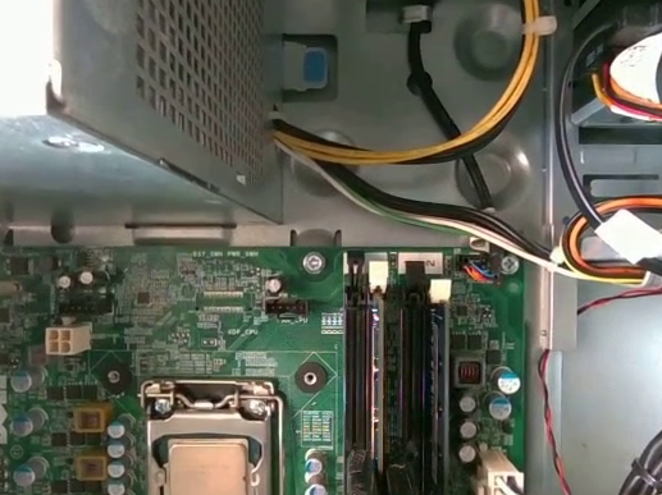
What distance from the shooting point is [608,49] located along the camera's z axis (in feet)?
0.459

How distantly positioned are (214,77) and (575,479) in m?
0.197

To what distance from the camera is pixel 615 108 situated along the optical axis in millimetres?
140

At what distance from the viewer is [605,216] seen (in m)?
0.127

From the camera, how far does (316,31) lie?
0.203m

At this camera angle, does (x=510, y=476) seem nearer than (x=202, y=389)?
Yes

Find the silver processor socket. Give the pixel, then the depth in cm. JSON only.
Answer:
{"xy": [209, 472], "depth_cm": 18.4}

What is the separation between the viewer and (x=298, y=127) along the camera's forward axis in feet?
0.662

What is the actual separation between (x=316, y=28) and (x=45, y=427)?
18.7cm

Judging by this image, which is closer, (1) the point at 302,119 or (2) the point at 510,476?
(2) the point at 510,476

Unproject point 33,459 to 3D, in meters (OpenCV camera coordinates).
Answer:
(-0.113, 0.081, 0.191)

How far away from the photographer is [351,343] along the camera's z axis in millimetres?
174

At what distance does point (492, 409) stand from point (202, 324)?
0.111 m

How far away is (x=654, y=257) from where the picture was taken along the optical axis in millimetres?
123

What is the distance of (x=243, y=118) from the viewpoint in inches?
5.38

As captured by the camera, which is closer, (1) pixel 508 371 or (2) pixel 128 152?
(2) pixel 128 152

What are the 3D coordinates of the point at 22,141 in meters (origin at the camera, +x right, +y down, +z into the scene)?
(-0.037, -0.013, 0.063)

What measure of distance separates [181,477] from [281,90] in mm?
150
